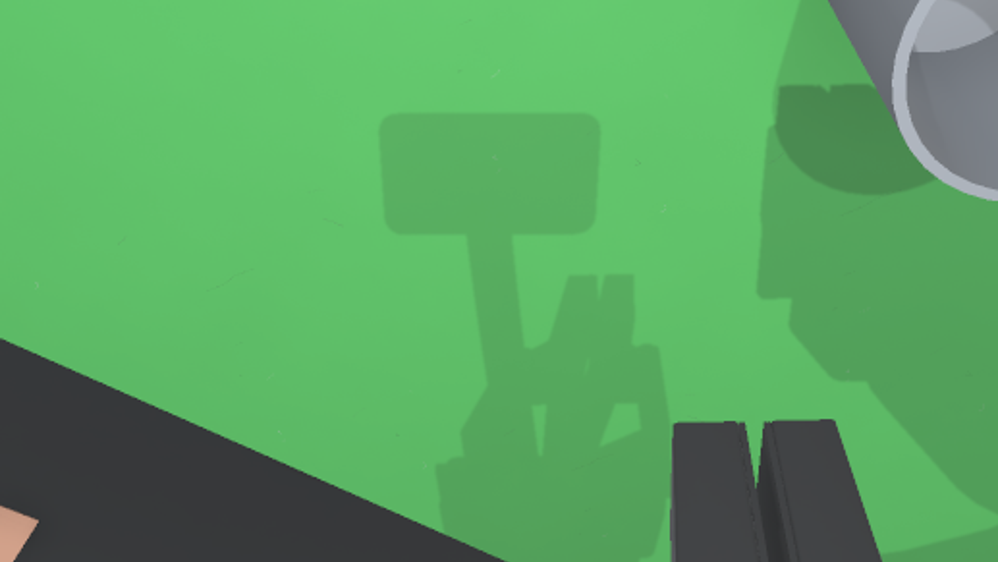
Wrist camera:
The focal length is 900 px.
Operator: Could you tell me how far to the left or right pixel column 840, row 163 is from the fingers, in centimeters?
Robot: Right 6.0 centimetres.
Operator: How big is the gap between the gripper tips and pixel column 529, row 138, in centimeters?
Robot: 18.7 centimetres.
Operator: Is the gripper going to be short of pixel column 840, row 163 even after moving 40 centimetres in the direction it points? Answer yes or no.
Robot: No.
